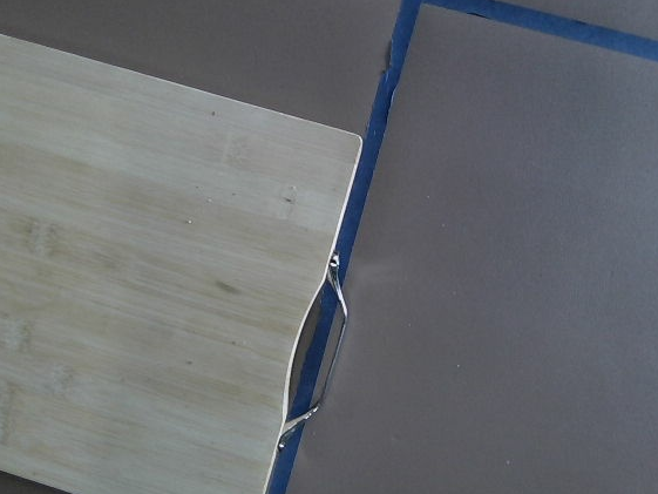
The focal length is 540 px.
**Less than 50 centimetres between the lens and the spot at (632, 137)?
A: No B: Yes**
B

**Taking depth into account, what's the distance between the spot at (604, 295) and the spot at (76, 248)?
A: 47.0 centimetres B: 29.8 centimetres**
B

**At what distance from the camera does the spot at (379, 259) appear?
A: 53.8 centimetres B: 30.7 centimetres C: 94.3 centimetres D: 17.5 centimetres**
B

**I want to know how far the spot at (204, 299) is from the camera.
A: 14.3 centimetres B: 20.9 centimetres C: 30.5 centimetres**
C

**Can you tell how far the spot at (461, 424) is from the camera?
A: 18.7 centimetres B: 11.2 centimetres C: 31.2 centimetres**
C

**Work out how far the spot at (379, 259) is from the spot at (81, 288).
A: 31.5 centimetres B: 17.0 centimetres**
B

